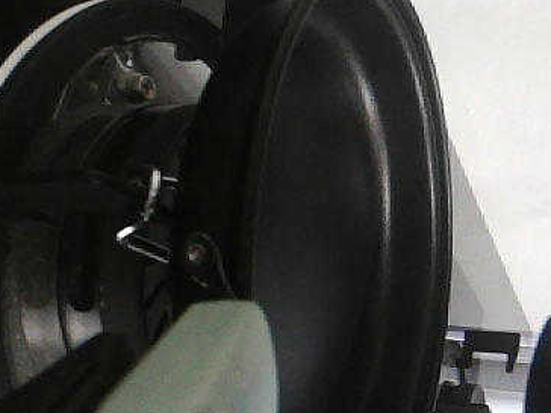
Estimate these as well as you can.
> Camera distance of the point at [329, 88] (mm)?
roughly 251 millimeters
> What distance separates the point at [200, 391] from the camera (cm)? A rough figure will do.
roughly 9 centimeters
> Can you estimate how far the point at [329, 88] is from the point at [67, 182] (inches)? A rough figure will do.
roughly 5 inches
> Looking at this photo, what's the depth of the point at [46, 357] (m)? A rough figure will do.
roughly 0.21 meters
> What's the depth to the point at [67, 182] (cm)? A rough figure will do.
roughly 16 centimeters
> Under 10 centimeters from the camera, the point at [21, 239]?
no
